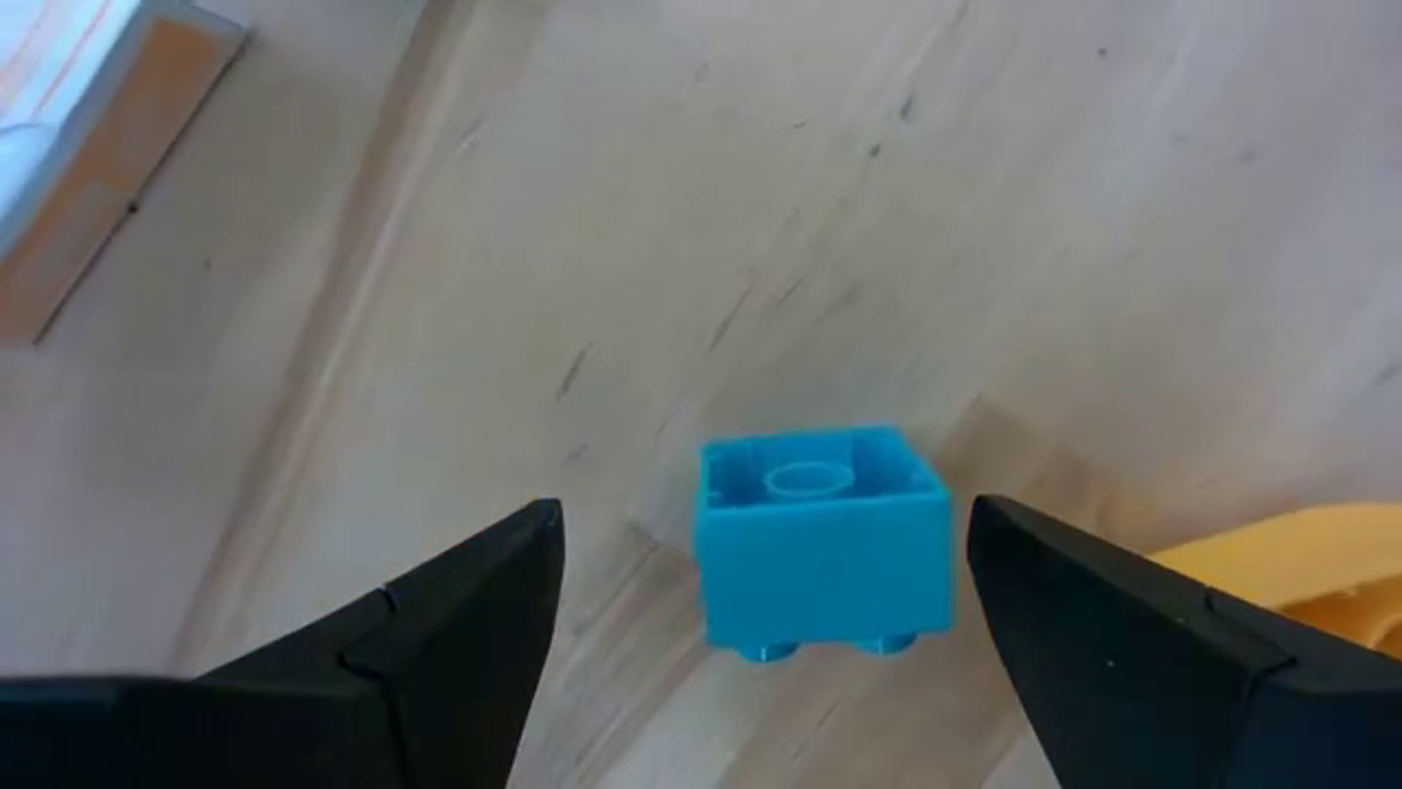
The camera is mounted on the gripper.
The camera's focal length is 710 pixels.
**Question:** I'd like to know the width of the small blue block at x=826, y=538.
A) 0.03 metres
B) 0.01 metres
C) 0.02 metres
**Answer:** A

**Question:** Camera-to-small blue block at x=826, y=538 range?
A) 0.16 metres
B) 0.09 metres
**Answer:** B

